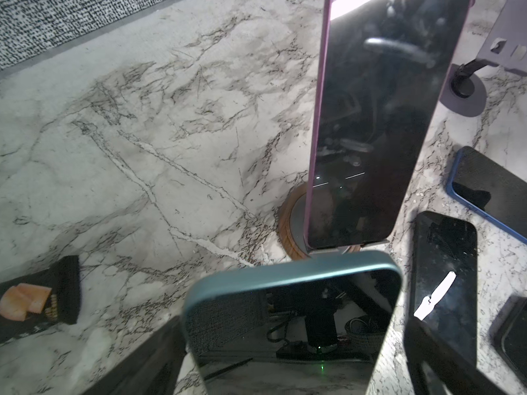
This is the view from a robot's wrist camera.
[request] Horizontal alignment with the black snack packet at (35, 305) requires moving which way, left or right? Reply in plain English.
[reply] The side of the gripper that the black snack packet at (35, 305) is on is the left.
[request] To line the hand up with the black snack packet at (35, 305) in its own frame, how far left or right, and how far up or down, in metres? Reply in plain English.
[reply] To center the black snack packet at (35, 305) on the tool axis, the gripper moves 0.196 m left and 0.054 m down.
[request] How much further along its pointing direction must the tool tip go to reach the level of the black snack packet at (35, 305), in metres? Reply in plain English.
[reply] The fingertips would draw even with the black snack packet at (35, 305) after a forward move of 0.055 m.
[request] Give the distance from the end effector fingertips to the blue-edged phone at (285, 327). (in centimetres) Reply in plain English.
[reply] Right now, the blue-edged phone at (285, 327) is 2.8 cm from the gripper tips.
